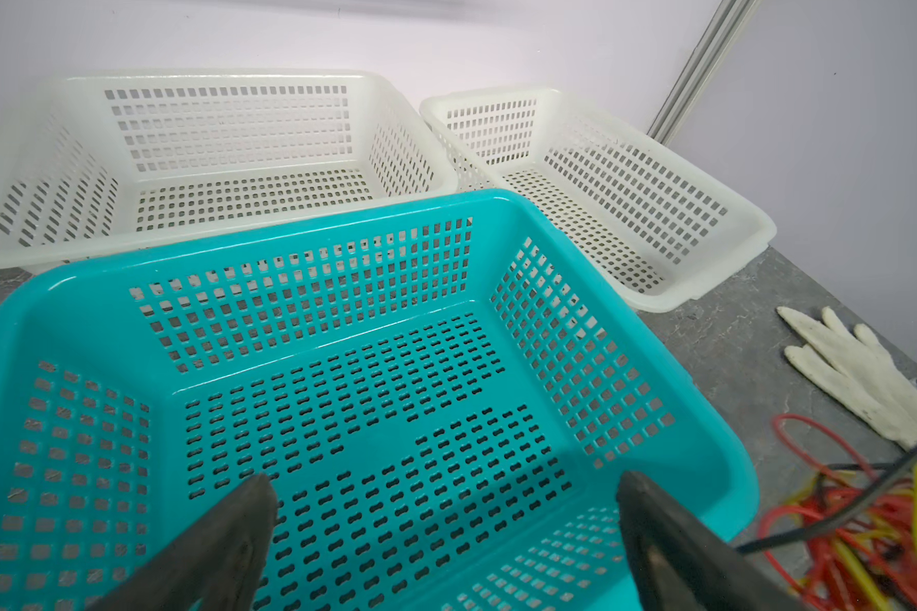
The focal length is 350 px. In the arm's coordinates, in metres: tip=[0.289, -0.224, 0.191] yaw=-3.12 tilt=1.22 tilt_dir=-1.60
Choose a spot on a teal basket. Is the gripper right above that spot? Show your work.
Teal basket: pixel (406, 356)
Going straight down, the gripper lands at: (392, 581)
Error right in the picture ≈ 0.000 m
Error up in the picture ≈ 0.152 m
Picture right, in the arm's axes = (cos(yaw), sin(yaw)) = (cos(-3.12), sin(-3.12)) = (-1.000, -0.022)
Picture up, in the arm's axes = (-sin(yaw), cos(yaw)) = (0.022, -1.000)
Move = error right × picture right + error up × picture up = 0.000 × (-1.000, -0.022) + 0.152 × (0.022, -1.000) = (0.003, -0.152) m
Goal = tip + move = (0.289, -0.224) + (0.003, -0.152) = (0.292, -0.376) m
Length of the move = √(0.003² + (-0.152)²) = 0.152 m
Lined up (within 0.02 m)? 0.152 ≥ 0.02, so no
